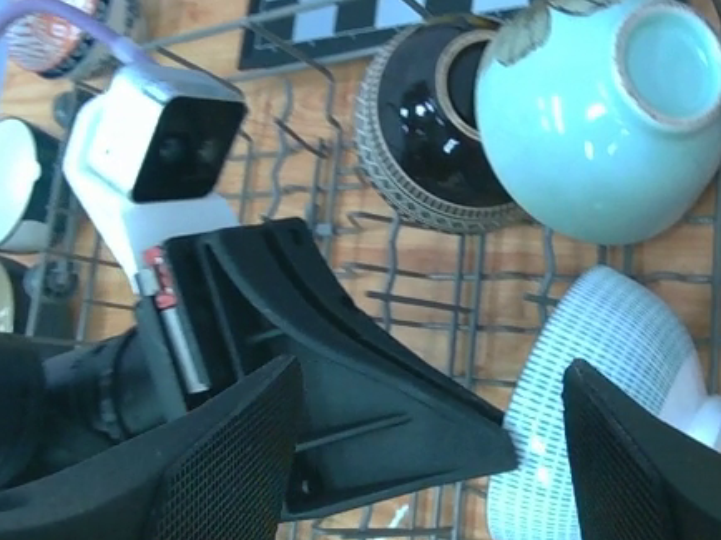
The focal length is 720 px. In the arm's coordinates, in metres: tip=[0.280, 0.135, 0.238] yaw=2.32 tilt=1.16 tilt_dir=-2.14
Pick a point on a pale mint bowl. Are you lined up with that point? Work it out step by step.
Pale mint bowl: pixel (603, 103)
Where the gripper would land if it went straight down: (688, 412)
Gap right in the image: about 0.002 m
Gap up in the image: about 0.110 m
Image right, in the arm's axes = (cos(yaw), sin(yaw)) = (cos(2.32), sin(2.32)) = (-0.681, 0.732)
Image up, in the arm's axes = (-sin(yaw), cos(yaw)) = (-0.732, -0.681)
Move = gap right * image right + gap up * image up = 0.002 * (-0.681, 0.732) + 0.110 * (-0.732, -0.681) = (-0.082, -0.073) m
New position = tip + move = (0.280, 0.135) + (-0.082, -0.073) = (0.198, 0.062) m
Distance to move = sqrt((-0.082)^2 + (-0.073)^2) = 0.110 m
Lined up (within 0.02 m)? 0.110 >= 0.02, so no
